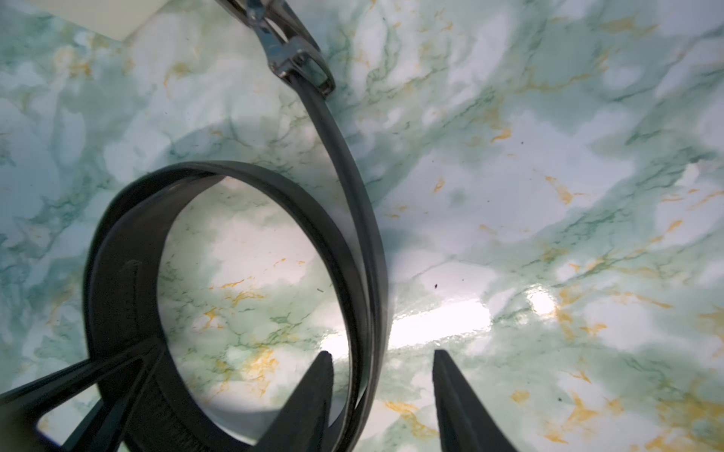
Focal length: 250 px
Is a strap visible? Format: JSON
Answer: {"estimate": true}
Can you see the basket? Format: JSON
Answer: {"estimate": false}
